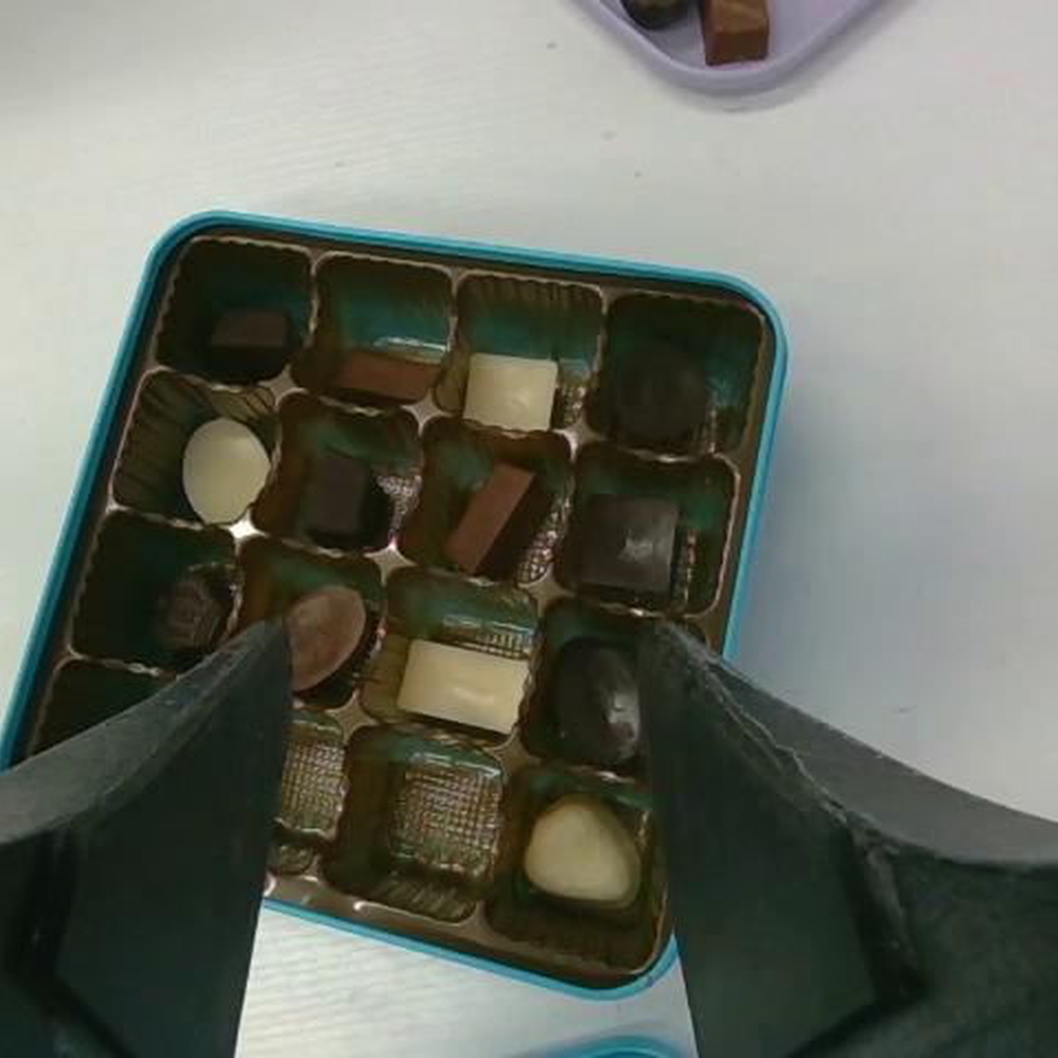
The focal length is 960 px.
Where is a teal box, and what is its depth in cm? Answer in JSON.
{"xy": [285, 303], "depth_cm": 29.3}
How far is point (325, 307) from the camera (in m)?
0.284
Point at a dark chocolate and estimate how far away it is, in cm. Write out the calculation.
Position in the image: (512, 501)
Endpoints: (469, 574), (529, 471)
Size in pixels = √((529 - 469)² + (574 - 471)²) = 119 px
Physical size ≈ 3.4 cm
Distance = focal length · physical size / size in pixels = 960 · 3.4 / 119 = 27.4 cm
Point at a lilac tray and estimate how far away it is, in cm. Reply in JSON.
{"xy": [796, 45], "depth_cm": 32.1}
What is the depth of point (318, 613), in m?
0.269
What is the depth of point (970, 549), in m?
0.280
